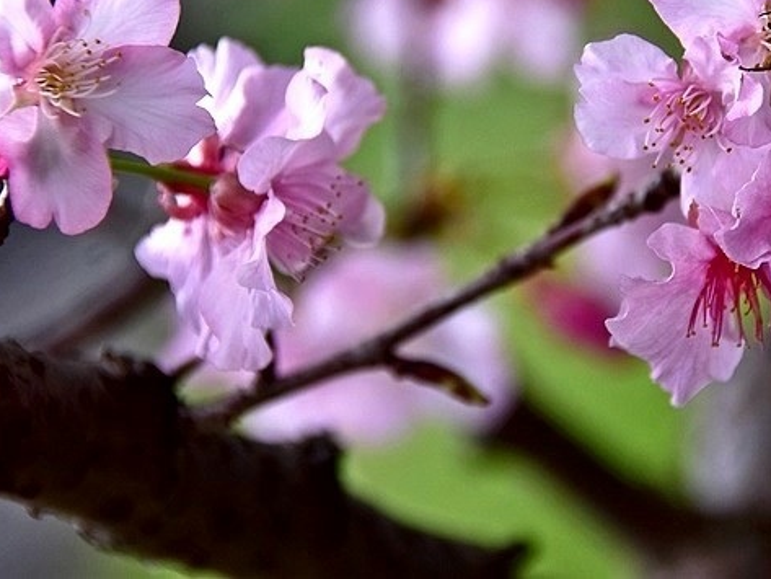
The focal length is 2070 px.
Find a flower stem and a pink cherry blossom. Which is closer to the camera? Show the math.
Flower stem: at (453, 300), depth ≈ 29.4 cm
Pink cherry blossom: at (263, 196), depth ≈ 26.1 cm
Depths: 26.1 < 29.4
Answer: pink cherry blossom
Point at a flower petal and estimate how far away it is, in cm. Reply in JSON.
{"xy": [52, 170], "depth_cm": 24.5}
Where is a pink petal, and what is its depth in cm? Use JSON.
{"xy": [672, 338], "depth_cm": 25.4}
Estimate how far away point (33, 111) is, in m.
0.244
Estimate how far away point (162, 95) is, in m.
0.245
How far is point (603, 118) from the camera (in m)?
0.252
